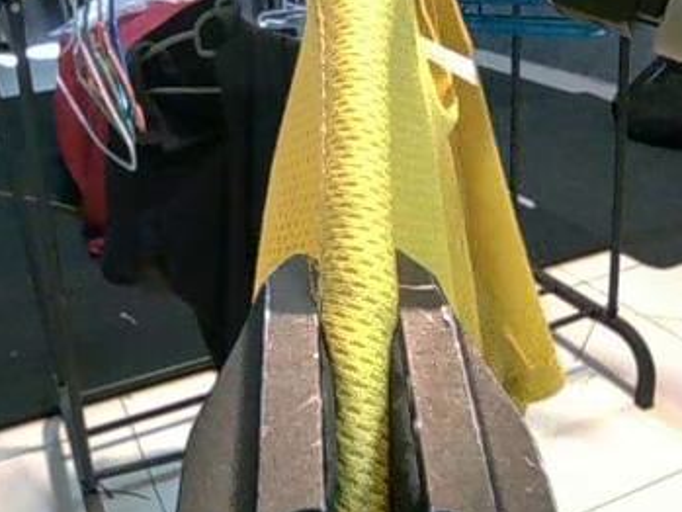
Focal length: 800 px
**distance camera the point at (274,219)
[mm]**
120 millimeters

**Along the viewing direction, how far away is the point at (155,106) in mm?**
1018 millimeters

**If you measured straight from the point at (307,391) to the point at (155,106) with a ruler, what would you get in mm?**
997 millimeters

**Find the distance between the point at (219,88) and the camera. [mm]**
1008 millimeters

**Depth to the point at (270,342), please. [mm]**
80 millimeters

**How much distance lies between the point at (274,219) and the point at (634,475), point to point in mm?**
1249 millimeters

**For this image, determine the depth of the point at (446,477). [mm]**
70 millimeters

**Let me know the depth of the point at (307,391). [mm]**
74 millimeters

